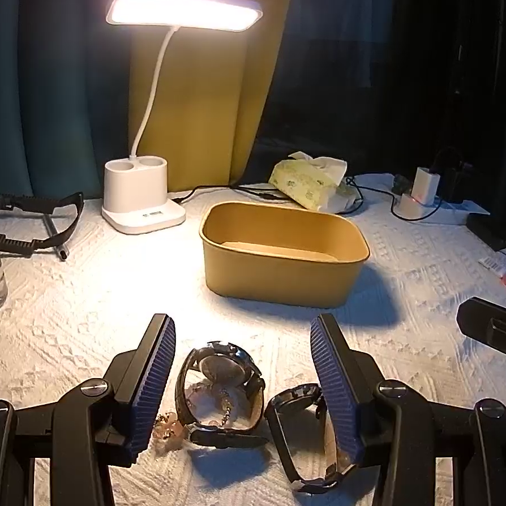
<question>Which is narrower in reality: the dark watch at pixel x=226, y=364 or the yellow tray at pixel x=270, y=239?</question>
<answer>the dark watch</answer>
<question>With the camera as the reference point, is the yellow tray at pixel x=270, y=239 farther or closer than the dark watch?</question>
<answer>farther</answer>
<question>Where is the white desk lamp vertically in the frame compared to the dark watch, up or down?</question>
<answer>up</answer>
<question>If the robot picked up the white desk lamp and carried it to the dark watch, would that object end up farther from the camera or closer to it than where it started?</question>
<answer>closer</answer>
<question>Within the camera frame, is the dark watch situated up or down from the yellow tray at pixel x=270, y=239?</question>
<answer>down</answer>
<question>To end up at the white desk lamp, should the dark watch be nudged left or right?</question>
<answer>left</answer>
